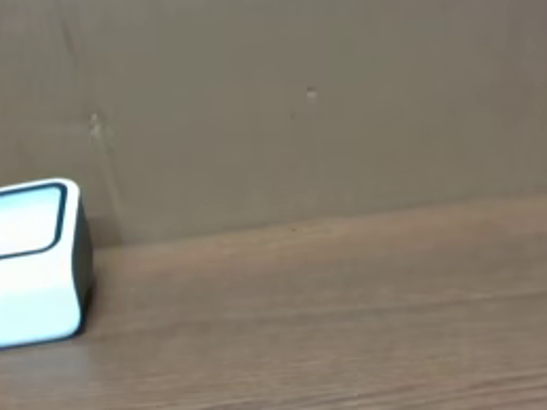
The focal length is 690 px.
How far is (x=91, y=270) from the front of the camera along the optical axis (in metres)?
0.579

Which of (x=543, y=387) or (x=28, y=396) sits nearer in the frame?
(x=543, y=387)

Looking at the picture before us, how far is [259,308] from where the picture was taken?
1.667 feet

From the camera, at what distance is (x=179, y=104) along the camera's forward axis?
0.604 meters

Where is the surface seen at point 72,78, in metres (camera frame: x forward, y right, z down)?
(0.596, -0.177, -0.110)

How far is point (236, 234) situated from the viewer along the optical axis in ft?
2.099

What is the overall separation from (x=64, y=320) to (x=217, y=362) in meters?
0.130

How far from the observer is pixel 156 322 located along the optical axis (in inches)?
19.99

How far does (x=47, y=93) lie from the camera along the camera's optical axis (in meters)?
0.601

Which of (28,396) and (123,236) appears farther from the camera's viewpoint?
(123,236)

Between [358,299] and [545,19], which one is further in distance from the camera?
[545,19]

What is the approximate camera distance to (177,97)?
60.2cm

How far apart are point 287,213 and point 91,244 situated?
181mm

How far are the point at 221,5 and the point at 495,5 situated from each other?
0.720 ft

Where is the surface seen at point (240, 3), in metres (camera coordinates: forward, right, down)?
(0.574, -0.028, -0.165)

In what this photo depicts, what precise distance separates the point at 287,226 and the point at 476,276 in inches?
7.48

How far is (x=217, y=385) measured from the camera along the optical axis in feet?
1.389

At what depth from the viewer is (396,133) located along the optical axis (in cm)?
61.2

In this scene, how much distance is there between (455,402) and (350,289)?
150 mm

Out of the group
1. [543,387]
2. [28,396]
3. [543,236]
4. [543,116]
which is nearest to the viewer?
[543,387]

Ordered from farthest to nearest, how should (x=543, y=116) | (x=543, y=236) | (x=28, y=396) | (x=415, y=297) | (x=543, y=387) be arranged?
(x=543, y=116) > (x=543, y=236) > (x=415, y=297) > (x=28, y=396) > (x=543, y=387)

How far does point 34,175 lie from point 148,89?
13.8 centimetres

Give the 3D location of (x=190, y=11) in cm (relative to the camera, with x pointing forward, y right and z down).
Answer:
(57.7, -7.0, -16.0)
